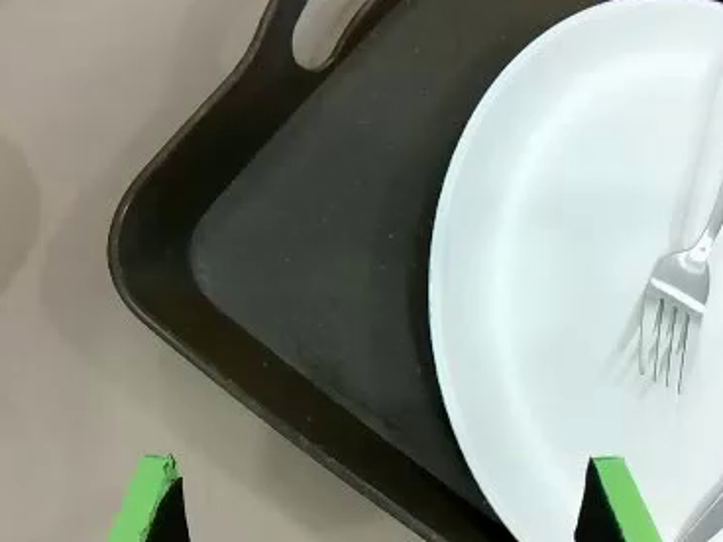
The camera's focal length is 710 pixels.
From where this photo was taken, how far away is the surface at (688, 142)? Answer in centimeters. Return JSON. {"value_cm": 27.2}
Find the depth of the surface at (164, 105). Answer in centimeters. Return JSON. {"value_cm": 24.5}
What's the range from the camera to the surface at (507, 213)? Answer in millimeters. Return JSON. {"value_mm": 246}
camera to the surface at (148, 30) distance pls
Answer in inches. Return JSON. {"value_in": 9.7}
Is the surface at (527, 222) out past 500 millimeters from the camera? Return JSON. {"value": false}
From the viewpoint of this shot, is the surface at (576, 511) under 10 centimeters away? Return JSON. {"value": false}
